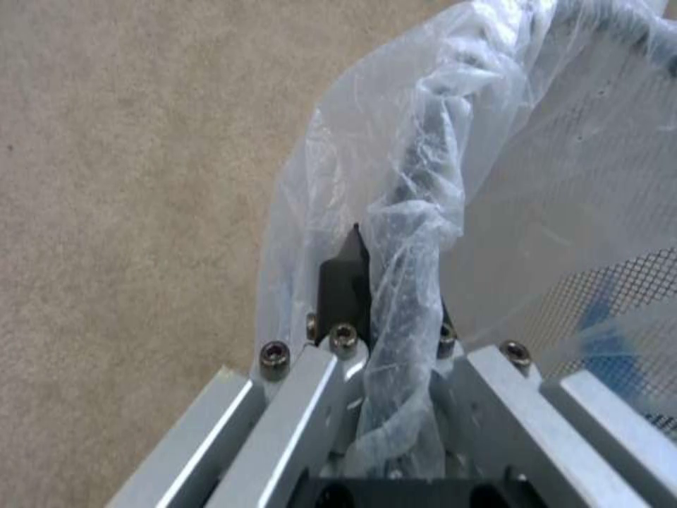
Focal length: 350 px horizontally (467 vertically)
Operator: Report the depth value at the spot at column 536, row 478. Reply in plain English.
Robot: Depth: 6.7 cm.
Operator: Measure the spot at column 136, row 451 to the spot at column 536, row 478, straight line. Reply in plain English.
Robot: Estimated: 38.9 cm.
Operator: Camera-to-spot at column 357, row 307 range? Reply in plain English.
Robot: I'd say 11.4 cm.
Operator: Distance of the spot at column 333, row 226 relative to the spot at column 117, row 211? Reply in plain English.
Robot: Roughly 41.2 cm.
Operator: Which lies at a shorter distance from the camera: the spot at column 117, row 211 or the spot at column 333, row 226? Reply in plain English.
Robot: Going with the spot at column 333, row 226.
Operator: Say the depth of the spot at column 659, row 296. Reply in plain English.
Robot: Approximately 19.2 cm.
